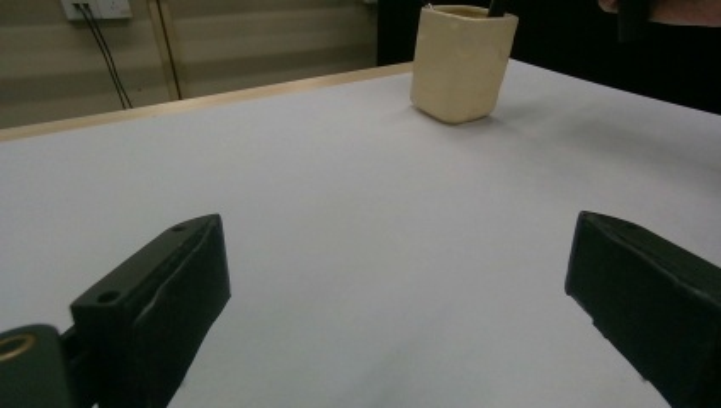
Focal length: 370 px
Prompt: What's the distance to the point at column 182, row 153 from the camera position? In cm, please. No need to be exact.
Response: Approximately 33 cm.

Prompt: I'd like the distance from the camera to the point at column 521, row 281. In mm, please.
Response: Approximately 225 mm.

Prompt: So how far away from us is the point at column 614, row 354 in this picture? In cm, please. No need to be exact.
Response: Approximately 19 cm.

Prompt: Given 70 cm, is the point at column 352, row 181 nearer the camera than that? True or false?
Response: True.

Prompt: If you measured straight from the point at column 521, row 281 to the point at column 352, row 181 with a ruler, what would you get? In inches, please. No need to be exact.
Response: Approximately 6 in.

